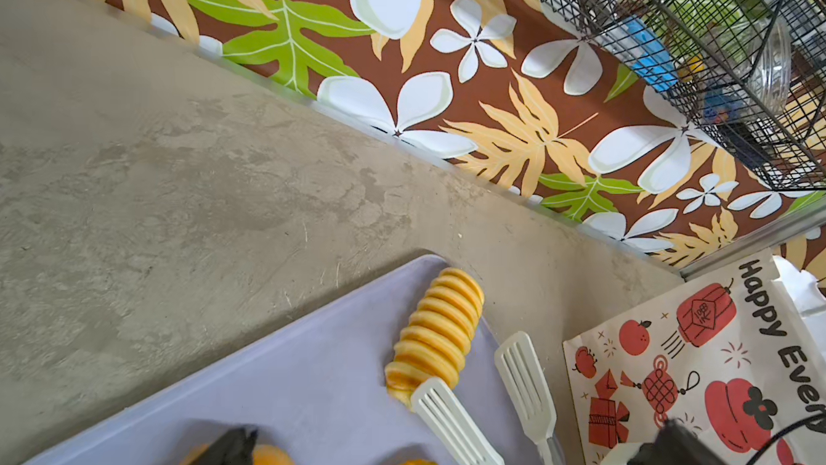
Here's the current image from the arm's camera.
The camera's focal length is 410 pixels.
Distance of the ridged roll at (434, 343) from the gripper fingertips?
29.4 cm
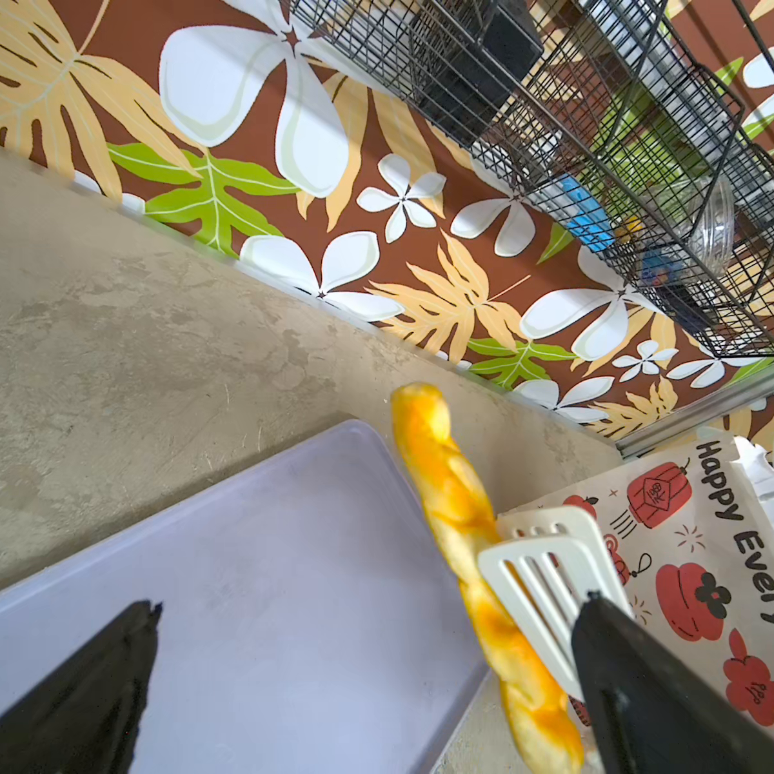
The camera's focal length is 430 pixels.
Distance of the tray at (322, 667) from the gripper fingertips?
29.4 cm
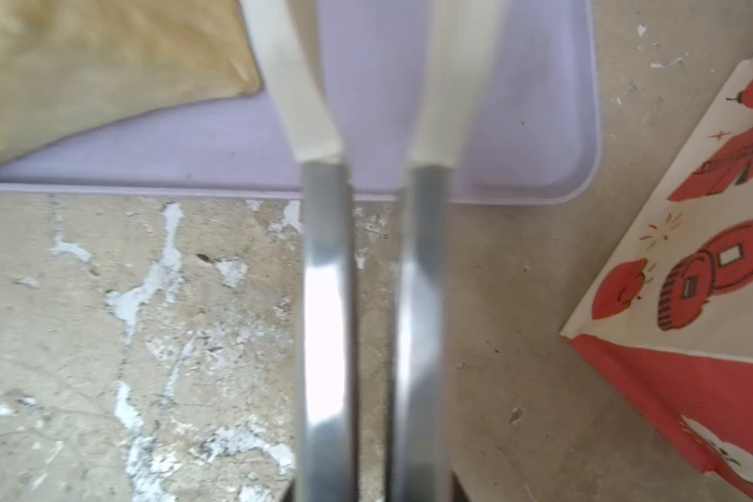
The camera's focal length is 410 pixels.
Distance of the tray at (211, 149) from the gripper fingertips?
15.4 cm
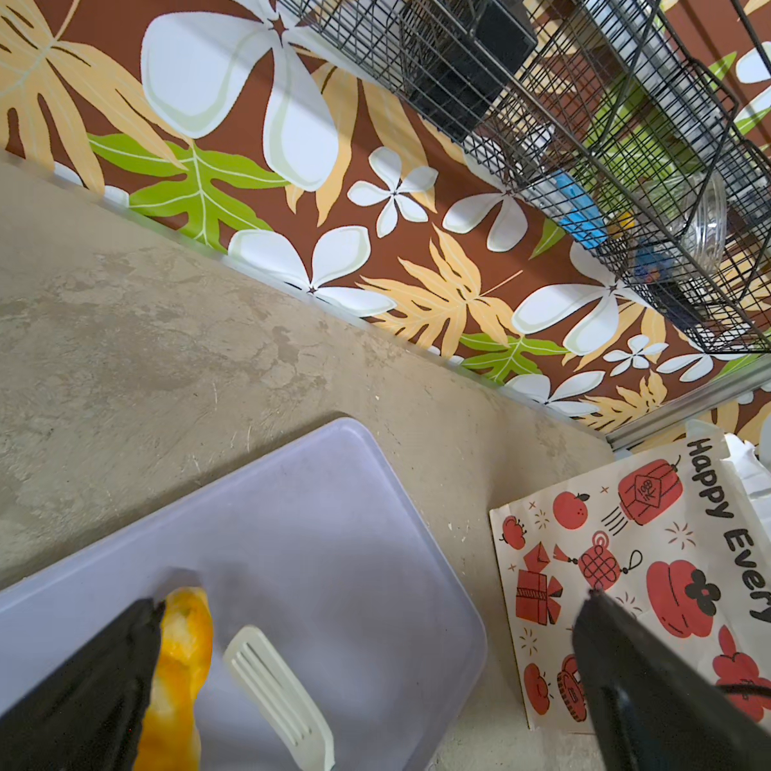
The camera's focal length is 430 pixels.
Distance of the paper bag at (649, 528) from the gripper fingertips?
38.4 cm
